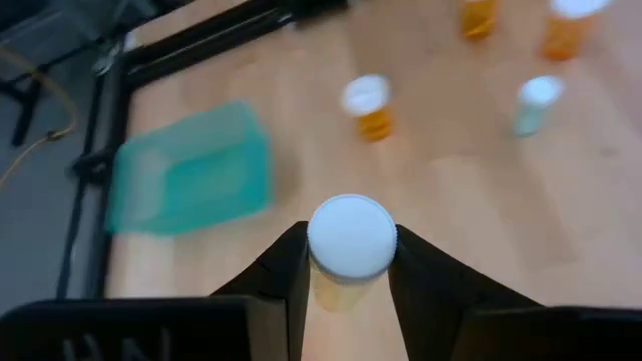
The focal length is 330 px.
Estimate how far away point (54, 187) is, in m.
2.015
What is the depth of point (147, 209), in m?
0.423
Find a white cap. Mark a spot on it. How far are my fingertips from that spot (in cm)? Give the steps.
Where the fingertips would meet: pixel (354, 240), depth ≈ 11.0 cm
White cap: pixel (351, 226), depth ≈ 9.2 cm
Ahead = object depth − fingertip depth = 9.2 − 11.0 = -1.8 cm
Right of the fingertips ≈ -0.2 cm
Down from the fingertips ≈ -0.7 cm
Total distance = √(ahead² + right² + down²) = √((-1.8)² + (-0.2)² + (-0.7)²) = 1.9 cm
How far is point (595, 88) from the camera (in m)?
0.325
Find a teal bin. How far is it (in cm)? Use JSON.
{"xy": [193, 175], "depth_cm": 44.6}
